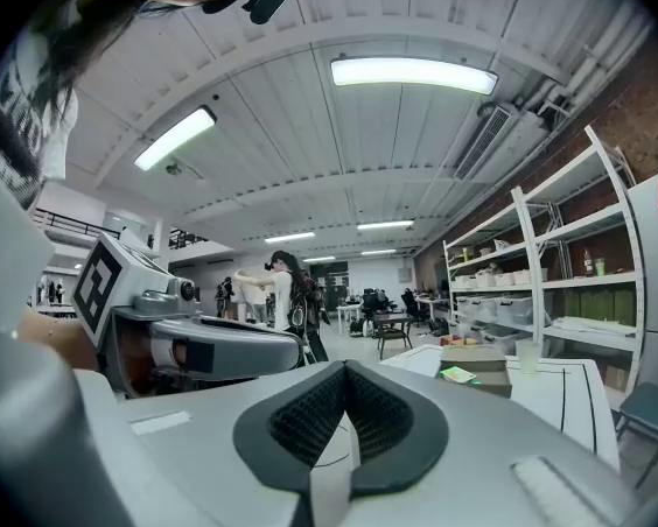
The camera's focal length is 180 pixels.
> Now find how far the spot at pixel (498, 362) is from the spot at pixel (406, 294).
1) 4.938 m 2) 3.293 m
1)
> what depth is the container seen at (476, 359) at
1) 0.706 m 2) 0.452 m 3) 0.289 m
2)
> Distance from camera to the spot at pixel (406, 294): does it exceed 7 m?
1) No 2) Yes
1)
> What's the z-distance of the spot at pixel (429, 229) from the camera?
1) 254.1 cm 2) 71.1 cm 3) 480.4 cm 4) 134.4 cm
3)
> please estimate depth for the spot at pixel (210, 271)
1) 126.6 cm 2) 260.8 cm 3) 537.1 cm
3)
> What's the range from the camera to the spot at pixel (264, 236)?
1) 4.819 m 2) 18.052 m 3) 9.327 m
1)
